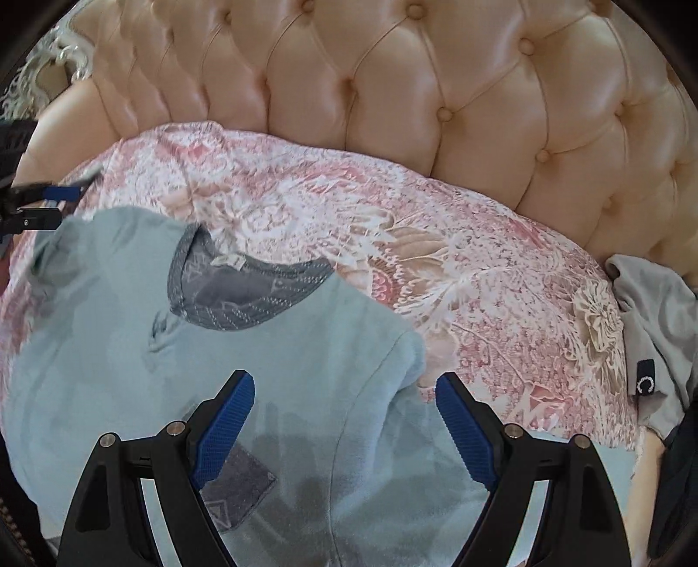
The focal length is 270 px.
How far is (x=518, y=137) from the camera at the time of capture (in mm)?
236

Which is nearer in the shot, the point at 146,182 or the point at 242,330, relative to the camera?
the point at 242,330

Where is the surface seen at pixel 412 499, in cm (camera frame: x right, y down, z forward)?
(3.9, 11.8, 12.4)

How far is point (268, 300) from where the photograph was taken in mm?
181

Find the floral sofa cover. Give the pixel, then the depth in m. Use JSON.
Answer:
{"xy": [501, 270], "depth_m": 0.225}

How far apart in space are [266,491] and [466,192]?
373mm

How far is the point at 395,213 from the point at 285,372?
0.183 metres

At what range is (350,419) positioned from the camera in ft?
0.470

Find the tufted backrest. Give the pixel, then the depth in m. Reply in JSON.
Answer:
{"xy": [392, 87], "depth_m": 0.249}

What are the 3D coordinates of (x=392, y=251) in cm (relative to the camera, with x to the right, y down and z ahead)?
(3.8, -4.0, 22.1)

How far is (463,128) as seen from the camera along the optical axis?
10.26 inches

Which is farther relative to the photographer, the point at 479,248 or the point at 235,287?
the point at 479,248

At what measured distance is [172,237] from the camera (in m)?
0.209

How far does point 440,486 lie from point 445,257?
18.1cm

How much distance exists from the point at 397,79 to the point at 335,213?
0.635 feet

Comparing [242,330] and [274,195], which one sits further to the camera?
[274,195]

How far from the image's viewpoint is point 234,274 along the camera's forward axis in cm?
19.4

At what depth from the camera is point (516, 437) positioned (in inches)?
2.49

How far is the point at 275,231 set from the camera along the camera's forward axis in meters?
0.228
